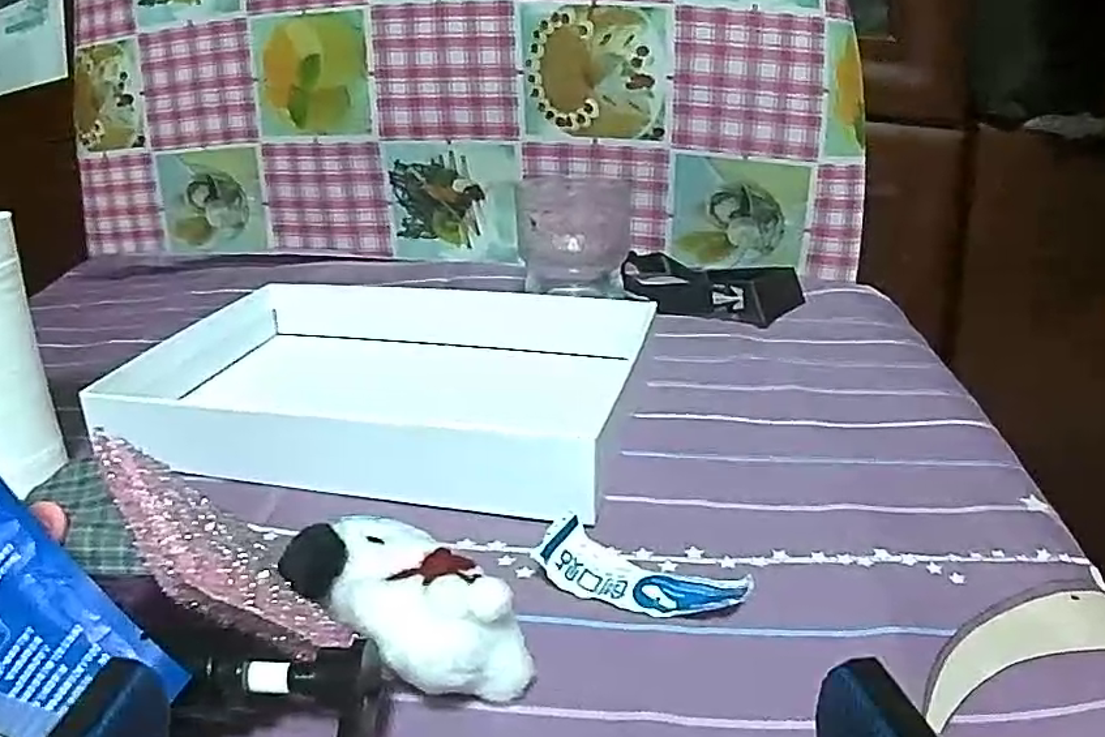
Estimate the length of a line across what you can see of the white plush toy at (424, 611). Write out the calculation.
Physical span ≈ 8.4 cm
Endpoints: (300, 531), (530, 681)
Span in pixels = √((530 - 300)² + (681 - 531)²) = 275 px
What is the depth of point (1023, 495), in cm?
31.9
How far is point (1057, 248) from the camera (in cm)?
57.7
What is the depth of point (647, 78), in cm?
58.5
